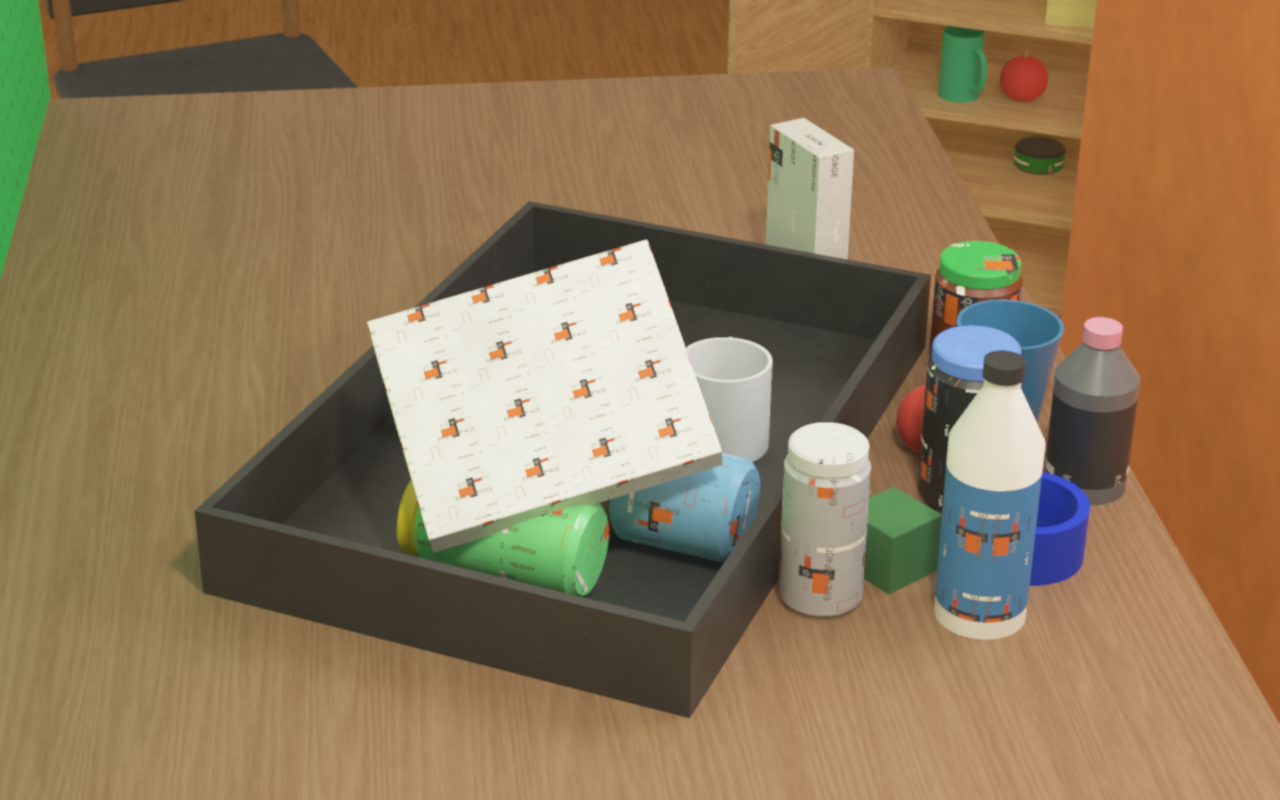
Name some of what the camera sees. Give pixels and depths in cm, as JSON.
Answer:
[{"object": "box", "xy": [543, 395], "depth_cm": 173.7}]

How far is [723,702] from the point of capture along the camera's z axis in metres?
1.64

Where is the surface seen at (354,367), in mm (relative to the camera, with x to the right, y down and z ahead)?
(-238, -27, 1912)

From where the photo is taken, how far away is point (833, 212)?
2.10m

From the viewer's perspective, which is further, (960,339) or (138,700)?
(960,339)

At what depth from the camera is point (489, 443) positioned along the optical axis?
5.650 feet

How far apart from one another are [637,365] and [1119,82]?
43.78 inches

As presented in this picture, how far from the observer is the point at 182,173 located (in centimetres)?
243.1

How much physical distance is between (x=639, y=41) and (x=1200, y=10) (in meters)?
2.86

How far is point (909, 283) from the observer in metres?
2.07

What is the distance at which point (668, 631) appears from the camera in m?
1.59

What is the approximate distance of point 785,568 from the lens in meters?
1.73

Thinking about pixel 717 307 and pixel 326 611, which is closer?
pixel 326 611

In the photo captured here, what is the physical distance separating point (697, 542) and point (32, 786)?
0.52m

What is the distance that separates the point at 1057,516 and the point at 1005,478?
201 mm

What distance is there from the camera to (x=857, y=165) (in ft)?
8.08

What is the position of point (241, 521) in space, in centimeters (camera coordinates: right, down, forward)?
(-29.7, 9.0, 170.5)

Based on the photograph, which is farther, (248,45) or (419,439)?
(248,45)
